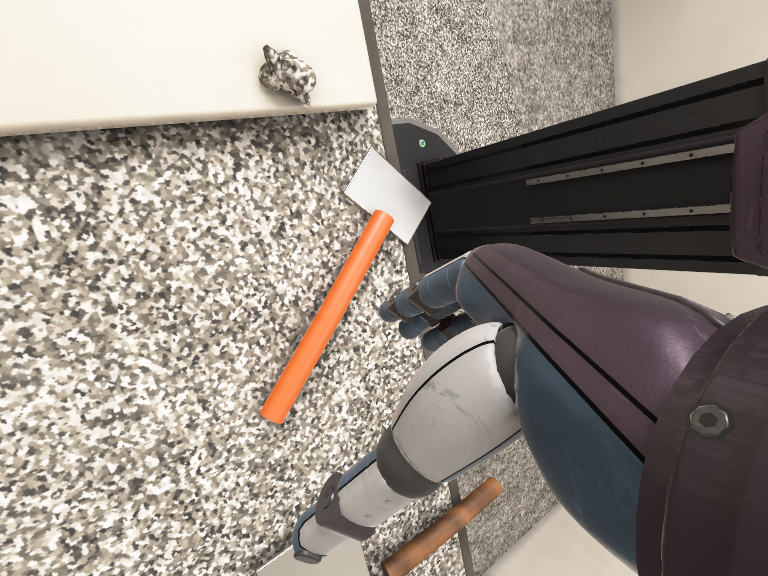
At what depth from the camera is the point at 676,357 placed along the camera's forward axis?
1.96 inches

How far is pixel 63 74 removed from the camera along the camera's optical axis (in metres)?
0.198

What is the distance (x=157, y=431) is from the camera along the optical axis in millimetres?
255

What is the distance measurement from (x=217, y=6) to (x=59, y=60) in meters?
0.096

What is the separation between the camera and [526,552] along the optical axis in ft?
5.773

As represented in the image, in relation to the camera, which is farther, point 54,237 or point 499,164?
point 499,164

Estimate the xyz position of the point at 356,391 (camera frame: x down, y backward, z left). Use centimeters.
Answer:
(9.6, -33.6, 2.5)

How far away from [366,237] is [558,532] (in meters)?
2.166

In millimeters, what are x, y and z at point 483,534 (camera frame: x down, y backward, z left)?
(1135, -1676, -458)

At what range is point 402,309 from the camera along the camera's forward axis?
0.533ft

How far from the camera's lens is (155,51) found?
218 mm

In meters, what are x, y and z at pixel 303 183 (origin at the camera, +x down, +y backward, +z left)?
(-0.083, -0.291, 0.064)

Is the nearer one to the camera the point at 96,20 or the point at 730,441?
the point at 730,441

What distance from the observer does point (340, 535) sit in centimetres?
10.3

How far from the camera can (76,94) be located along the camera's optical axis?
202 millimetres

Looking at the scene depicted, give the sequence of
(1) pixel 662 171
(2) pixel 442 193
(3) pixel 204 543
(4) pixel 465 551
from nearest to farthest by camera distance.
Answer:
1. (3) pixel 204 543
2. (4) pixel 465 551
3. (1) pixel 662 171
4. (2) pixel 442 193

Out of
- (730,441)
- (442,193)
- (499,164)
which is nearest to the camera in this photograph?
(730,441)

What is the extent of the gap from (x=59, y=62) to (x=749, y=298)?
92.98 inches

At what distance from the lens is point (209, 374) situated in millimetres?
269

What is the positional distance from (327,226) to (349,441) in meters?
0.197

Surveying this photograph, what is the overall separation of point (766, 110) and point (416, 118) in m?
0.969

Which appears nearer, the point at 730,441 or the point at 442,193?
the point at 730,441

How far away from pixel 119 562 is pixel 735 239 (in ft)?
1.925
